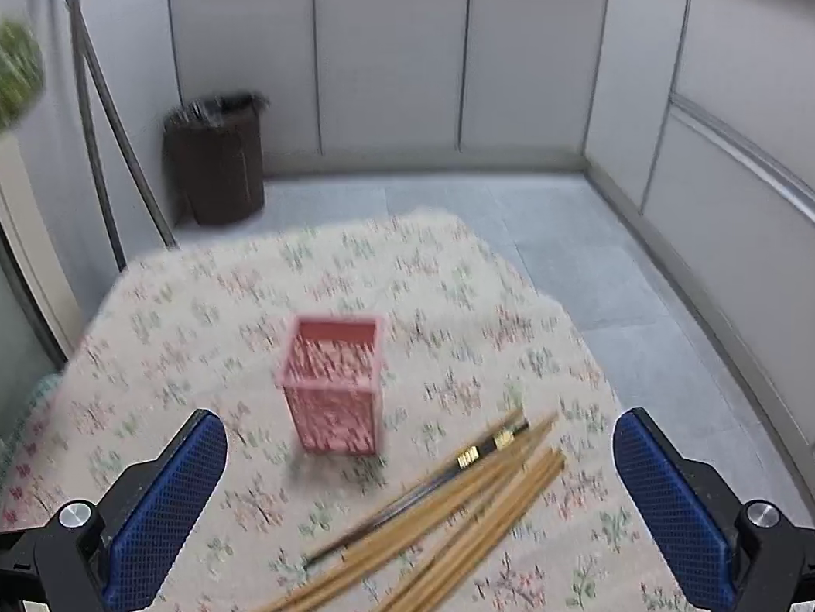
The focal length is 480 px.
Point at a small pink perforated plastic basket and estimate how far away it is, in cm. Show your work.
Position in the image: (326, 407)
Edge pixels: (278, 385), (379, 386)
Size in pixels = √((379 - 278)² + (386 - 385)²) = 101 px
Real size ≈ 7.7 cm
Depth = focal length × real size / size in pixels = 480 × 7.7 / 101 = 36.6 cm
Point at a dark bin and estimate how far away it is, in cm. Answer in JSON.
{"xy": [214, 153], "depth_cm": 103.8}
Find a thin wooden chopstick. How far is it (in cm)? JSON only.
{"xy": [446, 575], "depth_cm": 31.3}
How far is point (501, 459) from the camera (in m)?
0.40
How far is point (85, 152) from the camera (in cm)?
70.6
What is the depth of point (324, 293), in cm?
56.7
